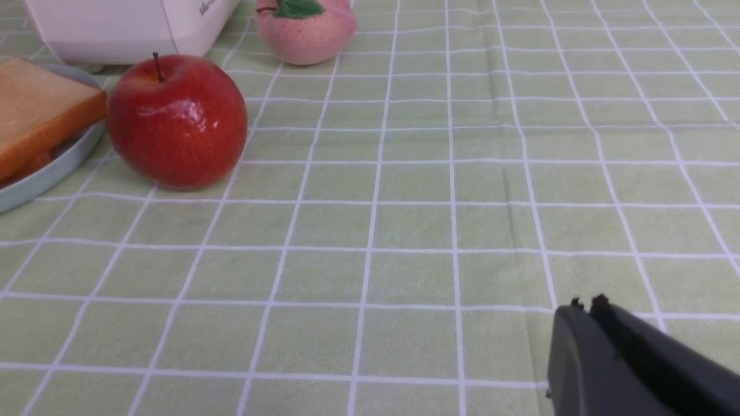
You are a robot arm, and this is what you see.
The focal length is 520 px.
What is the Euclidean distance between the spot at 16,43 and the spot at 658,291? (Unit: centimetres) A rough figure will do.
58 cm
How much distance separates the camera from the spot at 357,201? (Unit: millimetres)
322 mm
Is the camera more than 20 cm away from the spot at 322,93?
yes
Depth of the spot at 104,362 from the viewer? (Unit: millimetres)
250 mm
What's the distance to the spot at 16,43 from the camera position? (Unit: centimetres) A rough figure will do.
50 cm
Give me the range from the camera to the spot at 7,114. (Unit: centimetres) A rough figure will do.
35 cm
